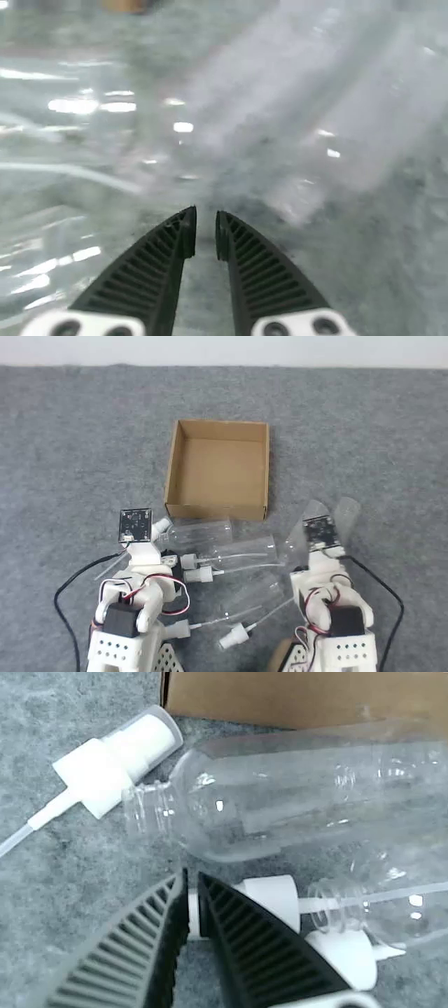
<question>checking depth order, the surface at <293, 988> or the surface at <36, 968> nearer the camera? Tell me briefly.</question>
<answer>The surface at <293, 988> is in front.</answer>
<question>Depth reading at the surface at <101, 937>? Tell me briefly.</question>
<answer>Somewhere near 101 millimetres.</answer>
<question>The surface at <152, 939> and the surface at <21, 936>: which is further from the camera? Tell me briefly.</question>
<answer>The surface at <21, 936> is further.</answer>
